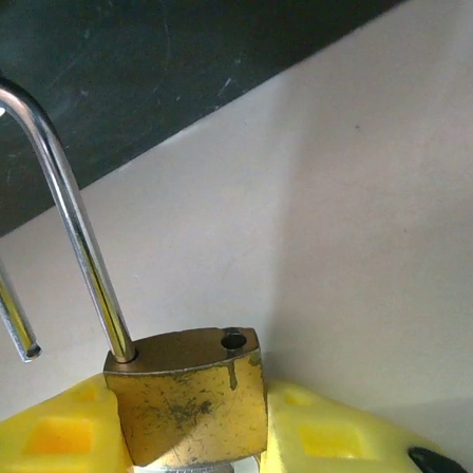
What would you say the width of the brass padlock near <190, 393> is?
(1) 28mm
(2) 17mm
(1)
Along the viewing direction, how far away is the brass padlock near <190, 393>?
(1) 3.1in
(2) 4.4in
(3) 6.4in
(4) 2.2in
(1)
